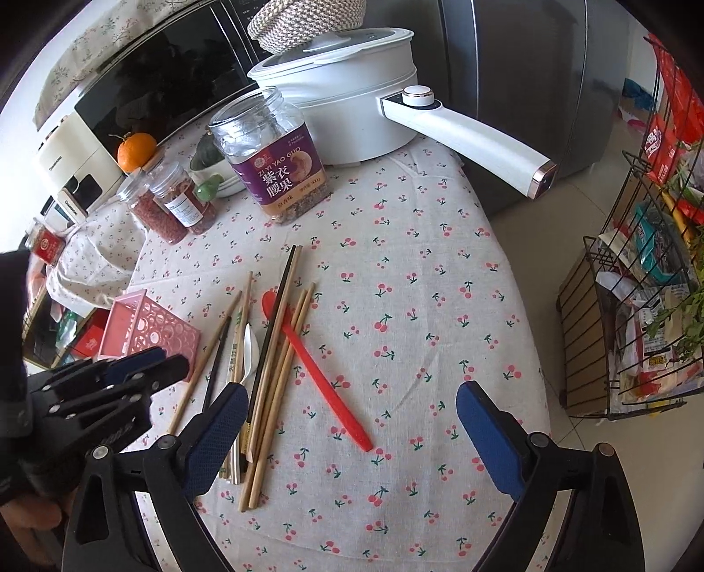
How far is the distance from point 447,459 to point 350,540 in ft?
0.35

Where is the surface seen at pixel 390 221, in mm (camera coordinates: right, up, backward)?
(41, 100, -296)

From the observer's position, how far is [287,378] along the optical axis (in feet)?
0.80

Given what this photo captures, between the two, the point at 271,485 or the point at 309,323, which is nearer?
the point at 271,485

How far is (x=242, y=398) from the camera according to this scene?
0.10 meters

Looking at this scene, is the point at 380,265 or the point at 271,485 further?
the point at 380,265

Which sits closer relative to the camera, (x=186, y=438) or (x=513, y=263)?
(x=186, y=438)

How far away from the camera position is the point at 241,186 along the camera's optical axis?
1.215ft

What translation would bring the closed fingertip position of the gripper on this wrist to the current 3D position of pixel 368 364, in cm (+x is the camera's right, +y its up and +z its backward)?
(1.2, -1.2, -10.5)

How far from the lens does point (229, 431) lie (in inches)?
3.49

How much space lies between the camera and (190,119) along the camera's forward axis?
38.3 centimetres

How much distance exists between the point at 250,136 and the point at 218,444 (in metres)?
0.27

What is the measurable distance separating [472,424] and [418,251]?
8.23 inches

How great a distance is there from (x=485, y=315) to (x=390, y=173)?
22.7 cm

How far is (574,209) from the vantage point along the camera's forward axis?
579 mm

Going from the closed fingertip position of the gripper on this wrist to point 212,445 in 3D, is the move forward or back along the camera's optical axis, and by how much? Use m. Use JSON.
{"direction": "back", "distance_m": 0.054}

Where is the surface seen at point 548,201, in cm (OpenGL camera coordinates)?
(58.0, 32.2, -60.5)

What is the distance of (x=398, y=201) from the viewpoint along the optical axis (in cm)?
30.6

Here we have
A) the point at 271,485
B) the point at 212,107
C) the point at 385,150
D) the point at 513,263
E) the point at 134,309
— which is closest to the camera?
the point at 271,485

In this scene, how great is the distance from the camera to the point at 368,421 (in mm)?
212

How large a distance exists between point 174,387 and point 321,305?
0.21 metres

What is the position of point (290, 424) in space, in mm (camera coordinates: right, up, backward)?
(-58, -104, -225)

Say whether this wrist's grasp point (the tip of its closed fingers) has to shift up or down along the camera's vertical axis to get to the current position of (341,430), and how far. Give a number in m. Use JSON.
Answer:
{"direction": "down", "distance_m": 0.066}

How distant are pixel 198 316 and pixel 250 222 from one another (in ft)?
0.49

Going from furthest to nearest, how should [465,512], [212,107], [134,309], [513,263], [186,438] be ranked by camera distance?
[513,263]
[212,107]
[134,309]
[465,512]
[186,438]

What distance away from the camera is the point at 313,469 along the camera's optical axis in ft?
0.66

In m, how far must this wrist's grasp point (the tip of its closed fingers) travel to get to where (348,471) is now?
0.12
